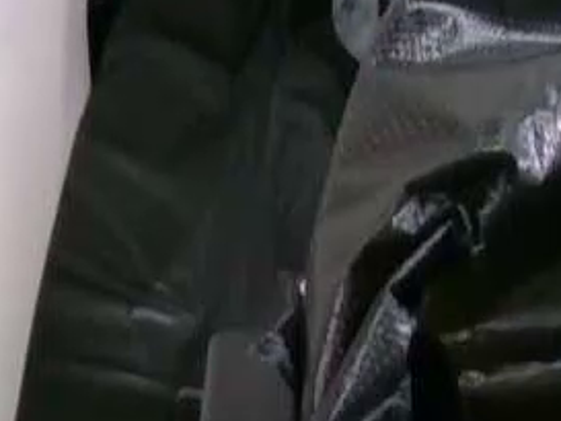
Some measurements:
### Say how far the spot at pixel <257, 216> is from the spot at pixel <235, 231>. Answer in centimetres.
1.5 cm

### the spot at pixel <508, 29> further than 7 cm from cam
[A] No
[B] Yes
B

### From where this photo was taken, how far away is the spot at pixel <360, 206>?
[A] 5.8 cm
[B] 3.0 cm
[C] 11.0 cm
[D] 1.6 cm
C

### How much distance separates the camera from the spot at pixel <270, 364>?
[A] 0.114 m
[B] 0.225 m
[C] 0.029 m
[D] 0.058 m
A

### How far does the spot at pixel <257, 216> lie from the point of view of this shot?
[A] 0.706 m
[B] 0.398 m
B

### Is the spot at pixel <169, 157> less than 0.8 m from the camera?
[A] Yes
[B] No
A

